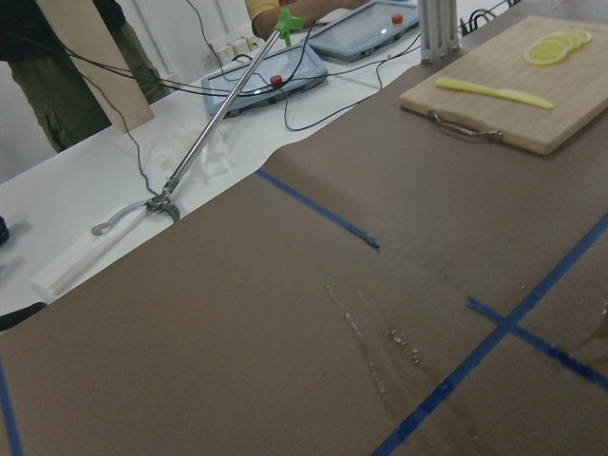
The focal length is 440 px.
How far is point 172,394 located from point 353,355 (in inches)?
6.93

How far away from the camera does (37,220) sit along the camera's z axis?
859mm

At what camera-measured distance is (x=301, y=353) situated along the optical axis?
1.308 feet

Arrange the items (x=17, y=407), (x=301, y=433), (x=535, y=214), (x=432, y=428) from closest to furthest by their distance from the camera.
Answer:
(x=432, y=428), (x=301, y=433), (x=535, y=214), (x=17, y=407)

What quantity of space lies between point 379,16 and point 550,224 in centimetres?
71.2

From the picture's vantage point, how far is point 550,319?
0.349 m

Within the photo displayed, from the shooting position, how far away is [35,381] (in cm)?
47.6

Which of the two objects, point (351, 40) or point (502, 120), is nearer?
point (502, 120)

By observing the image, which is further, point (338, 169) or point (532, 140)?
point (338, 169)

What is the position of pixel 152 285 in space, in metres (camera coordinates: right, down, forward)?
(-0.176, 0.063, 0.511)

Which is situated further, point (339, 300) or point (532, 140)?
point (532, 140)

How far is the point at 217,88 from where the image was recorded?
95.0 centimetres

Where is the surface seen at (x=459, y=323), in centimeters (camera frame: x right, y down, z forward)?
(13.0, 7.8, 37.0)

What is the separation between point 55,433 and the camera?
1.405ft

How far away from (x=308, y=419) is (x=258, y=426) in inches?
1.71

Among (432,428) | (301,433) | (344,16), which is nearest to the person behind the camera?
(432,428)

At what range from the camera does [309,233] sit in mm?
485

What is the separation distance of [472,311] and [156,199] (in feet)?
1.809

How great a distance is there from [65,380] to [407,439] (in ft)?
1.167

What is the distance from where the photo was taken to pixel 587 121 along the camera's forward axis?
46.3cm

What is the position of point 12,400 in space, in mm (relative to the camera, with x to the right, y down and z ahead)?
(-312, 182, 470)

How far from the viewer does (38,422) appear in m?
0.443

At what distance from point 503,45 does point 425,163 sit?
22.8 cm
